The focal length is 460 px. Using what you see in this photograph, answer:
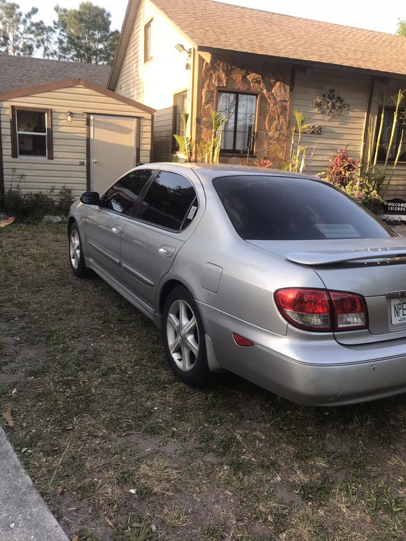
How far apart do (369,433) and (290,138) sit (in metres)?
10.3

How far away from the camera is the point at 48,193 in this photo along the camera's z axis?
457 inches

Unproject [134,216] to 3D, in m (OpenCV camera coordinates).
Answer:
(-0.63, -0.50, 4.25)

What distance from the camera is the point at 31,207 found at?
10.9m

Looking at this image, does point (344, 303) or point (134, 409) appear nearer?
point (344, 303)

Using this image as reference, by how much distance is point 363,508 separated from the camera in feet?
7.46

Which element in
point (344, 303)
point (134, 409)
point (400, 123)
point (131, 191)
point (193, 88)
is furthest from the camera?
point (400, 123)

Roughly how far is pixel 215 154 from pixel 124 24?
8.42m

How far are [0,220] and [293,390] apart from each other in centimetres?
928

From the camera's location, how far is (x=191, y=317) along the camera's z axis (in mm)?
3262

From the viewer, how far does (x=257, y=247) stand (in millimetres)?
2781

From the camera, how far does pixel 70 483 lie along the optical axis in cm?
234

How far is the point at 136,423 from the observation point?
2900 mm

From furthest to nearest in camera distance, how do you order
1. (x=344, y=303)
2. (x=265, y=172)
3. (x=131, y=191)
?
(x=131, y=191) > (x=265, y=172) > (x=344, y=303)

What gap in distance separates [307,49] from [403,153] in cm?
428

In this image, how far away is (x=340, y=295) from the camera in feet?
7.92

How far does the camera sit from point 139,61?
1593 centimetres

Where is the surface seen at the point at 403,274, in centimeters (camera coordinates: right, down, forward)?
(113, 2, 259)

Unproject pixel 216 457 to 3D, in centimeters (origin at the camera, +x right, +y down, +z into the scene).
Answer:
(8, 106, 261)

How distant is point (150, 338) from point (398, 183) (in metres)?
11.5

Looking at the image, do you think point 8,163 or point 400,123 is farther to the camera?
point 400,123

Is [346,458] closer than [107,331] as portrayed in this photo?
Yes

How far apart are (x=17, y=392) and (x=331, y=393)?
6.96 feet
